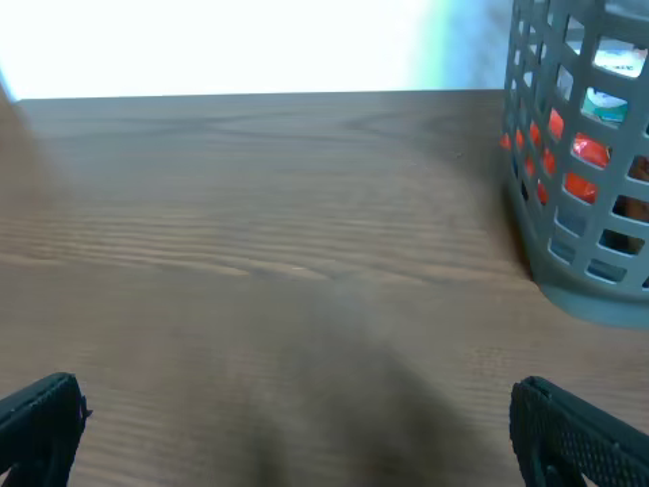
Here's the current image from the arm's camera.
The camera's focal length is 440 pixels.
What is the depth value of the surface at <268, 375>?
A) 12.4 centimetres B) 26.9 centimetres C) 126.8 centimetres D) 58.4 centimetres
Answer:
B
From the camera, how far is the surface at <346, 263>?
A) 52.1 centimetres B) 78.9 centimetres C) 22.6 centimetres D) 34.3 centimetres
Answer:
D
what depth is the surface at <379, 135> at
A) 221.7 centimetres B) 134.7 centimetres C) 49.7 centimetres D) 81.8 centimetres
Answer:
C
